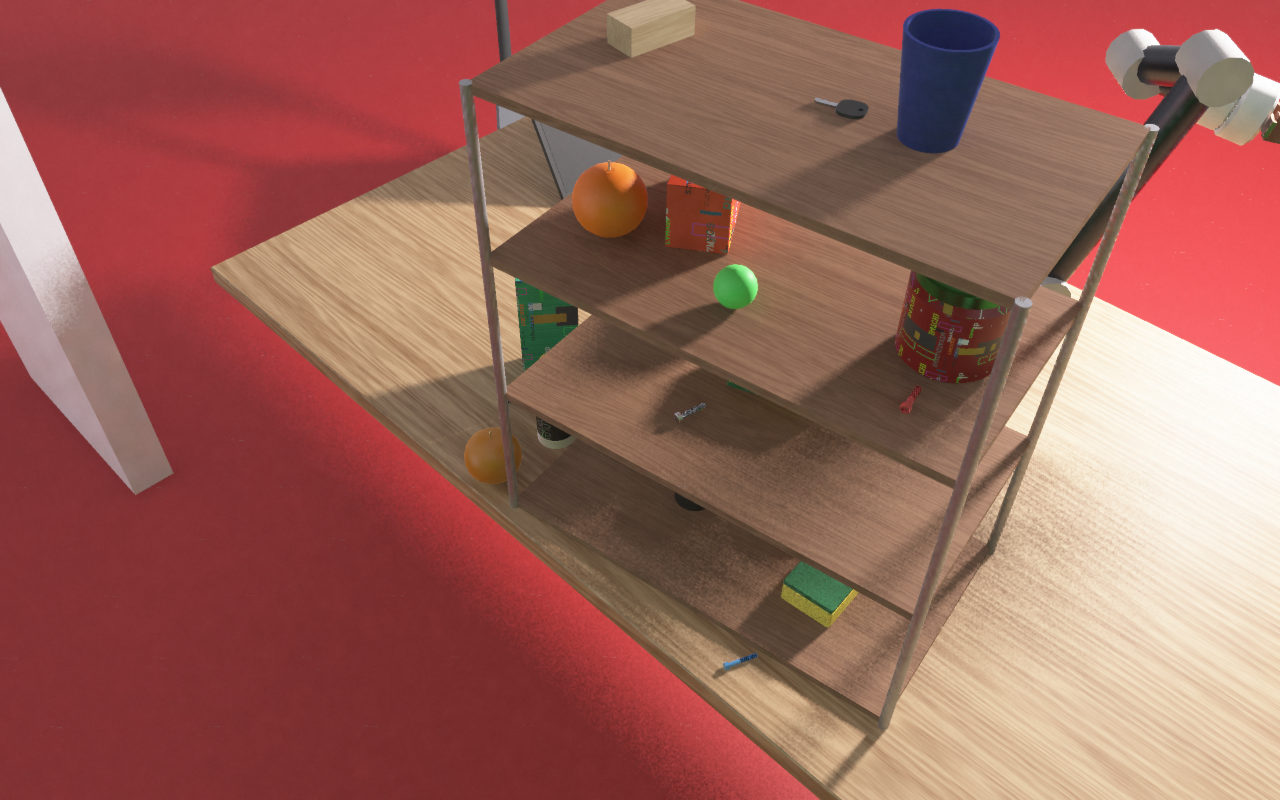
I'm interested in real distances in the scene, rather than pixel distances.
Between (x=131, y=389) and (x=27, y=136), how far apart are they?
1.587 m

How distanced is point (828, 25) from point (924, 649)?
9.962 ft

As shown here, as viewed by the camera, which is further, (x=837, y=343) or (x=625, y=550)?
(x=625, y=550)

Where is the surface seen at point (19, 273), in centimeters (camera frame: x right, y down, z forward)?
(-105.8, -21.6, 183.1)

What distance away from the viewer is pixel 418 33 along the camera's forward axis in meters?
3.657

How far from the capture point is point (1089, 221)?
4.378 ft

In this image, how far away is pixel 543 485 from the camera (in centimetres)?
130.1

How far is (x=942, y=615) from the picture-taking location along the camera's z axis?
3.844 ft

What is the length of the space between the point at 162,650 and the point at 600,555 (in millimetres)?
1106

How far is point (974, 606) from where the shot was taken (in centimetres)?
119.2

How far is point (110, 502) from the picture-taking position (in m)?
2.179

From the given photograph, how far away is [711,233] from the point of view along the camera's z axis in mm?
1020

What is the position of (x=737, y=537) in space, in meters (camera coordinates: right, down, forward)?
(0.113, 0.160, 1.246)

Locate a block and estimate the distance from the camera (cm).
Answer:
(650,25), 92.9 cm

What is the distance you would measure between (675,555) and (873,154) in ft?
1.838

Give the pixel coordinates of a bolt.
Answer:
(910,400)

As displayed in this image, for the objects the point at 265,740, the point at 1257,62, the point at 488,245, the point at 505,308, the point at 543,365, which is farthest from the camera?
the point at 1257,62

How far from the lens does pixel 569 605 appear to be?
2.010 meters

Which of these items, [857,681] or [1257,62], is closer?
[857,681]
